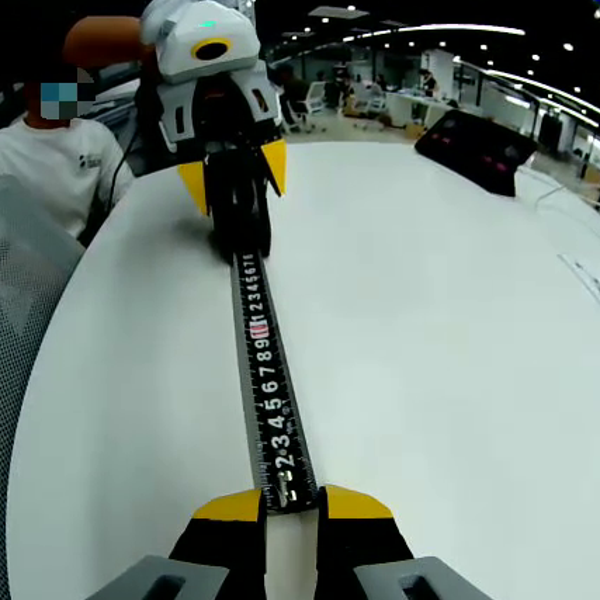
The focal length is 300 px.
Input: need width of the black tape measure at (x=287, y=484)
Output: 2.4 centimetres
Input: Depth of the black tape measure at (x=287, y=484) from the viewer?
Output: 11.7 centimetres
